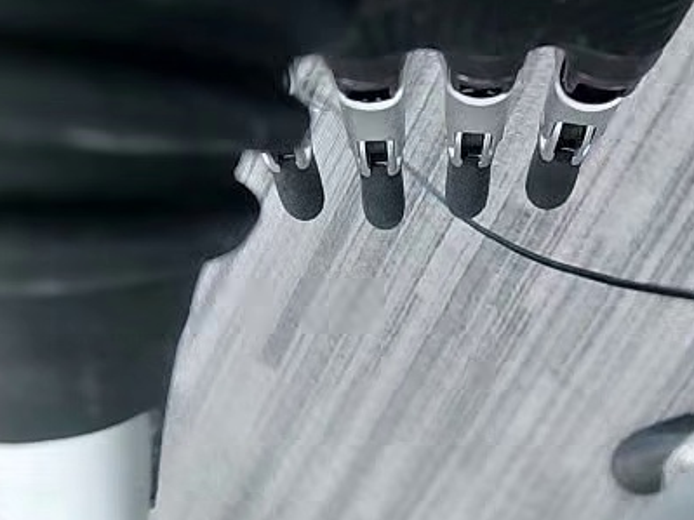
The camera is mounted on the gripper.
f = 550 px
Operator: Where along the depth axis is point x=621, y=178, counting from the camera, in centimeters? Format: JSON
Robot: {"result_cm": 58.5}
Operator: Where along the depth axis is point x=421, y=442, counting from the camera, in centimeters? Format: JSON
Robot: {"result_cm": 61.9}
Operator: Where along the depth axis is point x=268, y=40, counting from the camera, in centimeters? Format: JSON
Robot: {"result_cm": 6.5}
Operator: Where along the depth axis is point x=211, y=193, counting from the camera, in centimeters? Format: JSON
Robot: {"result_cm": 6.5}
